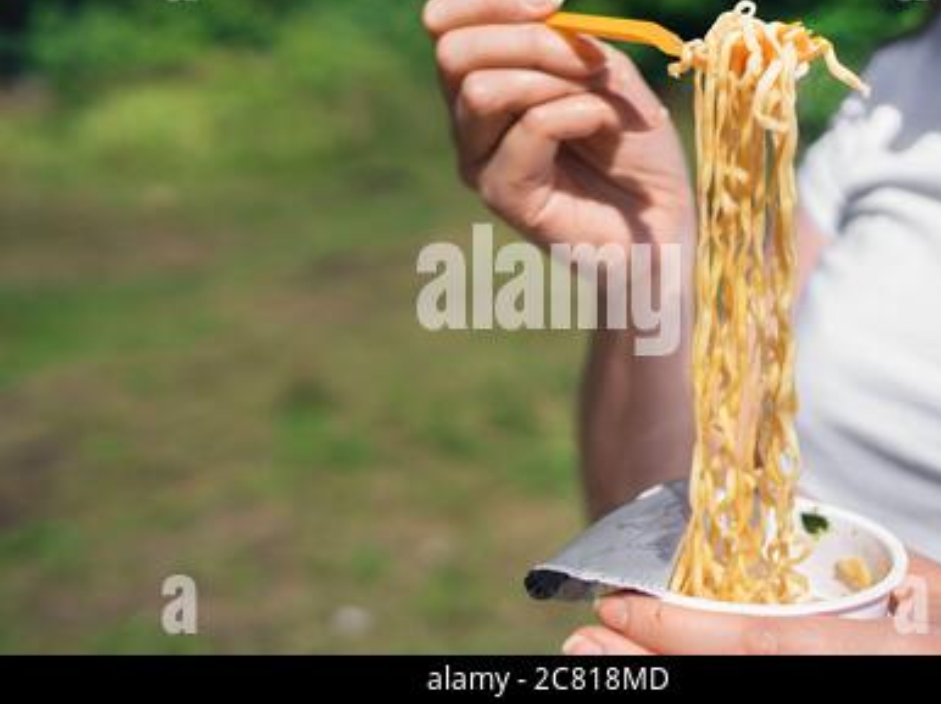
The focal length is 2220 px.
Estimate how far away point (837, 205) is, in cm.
107.5
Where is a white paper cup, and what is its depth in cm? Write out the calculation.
Location: (825, 571)
Edge pixels: (664, 600), (905, 549)
Size in the image = √((905 - 664)² + (600 - 549)²) = 246 px
Physical size ≈ 9.3 cm
Distance from the camera = focal length · physical size / size in the image = 2220 · 9.3 / 246 = 83.9 cm
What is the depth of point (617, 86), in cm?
99.1
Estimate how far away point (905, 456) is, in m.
0.986
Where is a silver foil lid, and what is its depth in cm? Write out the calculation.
Location: (620, 549)
Edge pixels: (535, 598), (688, 510)
Size in the image = √((688 - 535)² + (598 - 510)²) = 177 px
Physical size ≈ 6.5 cm
Distance from the camera = focal length · physical size / size in the image = 2220 · 6.5 / 177 = 81.5 cm
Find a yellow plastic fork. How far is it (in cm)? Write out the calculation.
Location: (617, 30)
Edge pixels: (549, 18), (681, 42)
Size in the image = √((681 - 549)² + (42 - 18)²) = 134 px
Physical size ≈ 5.5 cm
Distance from the camera = focal length · physical size / size in the image = 2220 · 5.5 / 134 = 91.1 cm
